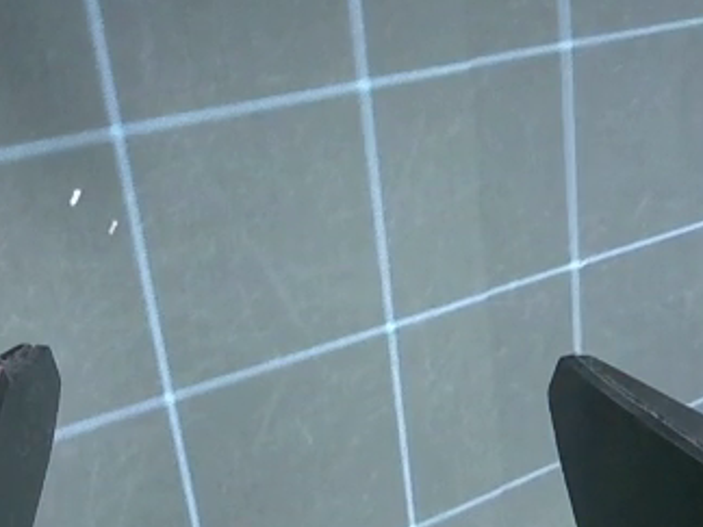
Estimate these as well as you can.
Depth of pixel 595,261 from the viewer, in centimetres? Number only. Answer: 43.9
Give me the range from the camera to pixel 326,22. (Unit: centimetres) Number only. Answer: 33.9
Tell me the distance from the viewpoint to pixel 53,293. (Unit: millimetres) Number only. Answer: 310
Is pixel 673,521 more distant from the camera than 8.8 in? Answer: no
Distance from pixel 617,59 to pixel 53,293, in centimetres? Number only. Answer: 28.3
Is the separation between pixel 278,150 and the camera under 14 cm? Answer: no
